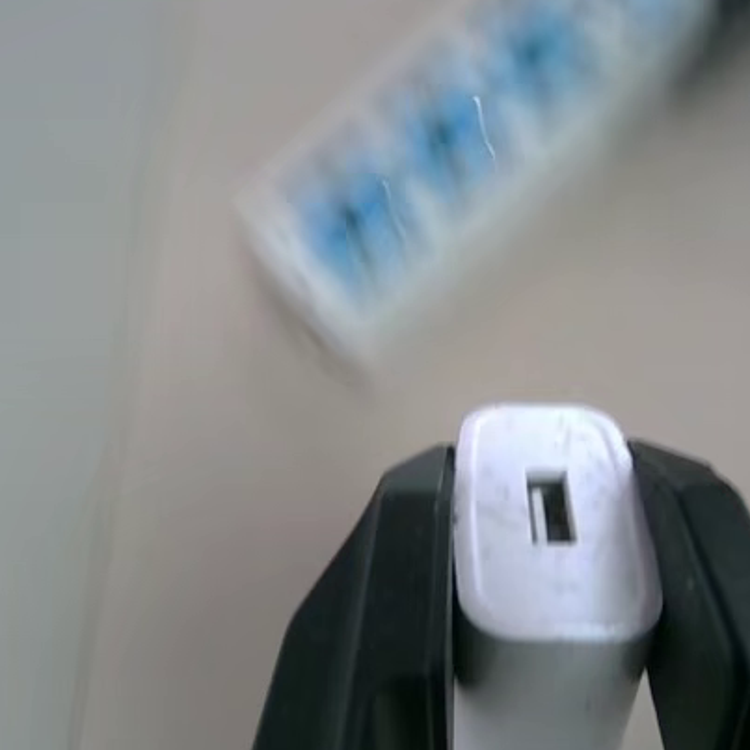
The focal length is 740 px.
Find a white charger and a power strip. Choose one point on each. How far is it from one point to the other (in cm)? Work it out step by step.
White charger: at (553, 559), depth ~ 8.0 cm
Power strip: at (414, 179), depth ~ 24.4 cm
Difference across the image ~ 9.8 cm
Depth difference = 24.4 - 8.0 = 16.4 cm
Total distance = sqrt(difference across the image**2 + depth difference**2) = sqrt(9.8**2 + 16.4**2) = 19.1 cm
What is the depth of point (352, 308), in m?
0.244
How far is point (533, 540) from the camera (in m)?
0.083
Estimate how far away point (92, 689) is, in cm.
23.9
